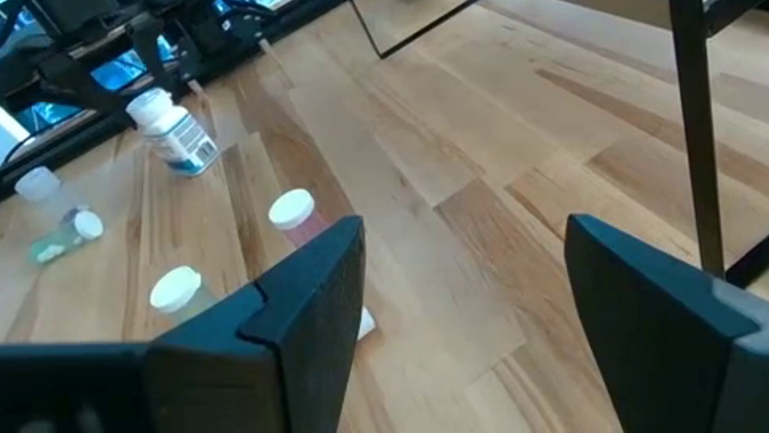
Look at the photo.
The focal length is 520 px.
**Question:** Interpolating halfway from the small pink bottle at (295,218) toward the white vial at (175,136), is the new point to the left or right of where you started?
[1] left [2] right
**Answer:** [1]

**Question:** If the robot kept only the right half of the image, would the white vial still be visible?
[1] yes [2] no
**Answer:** [2]

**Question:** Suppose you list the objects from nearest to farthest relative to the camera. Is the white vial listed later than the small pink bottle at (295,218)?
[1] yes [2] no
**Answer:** [1]

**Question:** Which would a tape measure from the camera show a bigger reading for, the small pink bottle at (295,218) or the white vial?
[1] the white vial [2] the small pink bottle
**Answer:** [1]

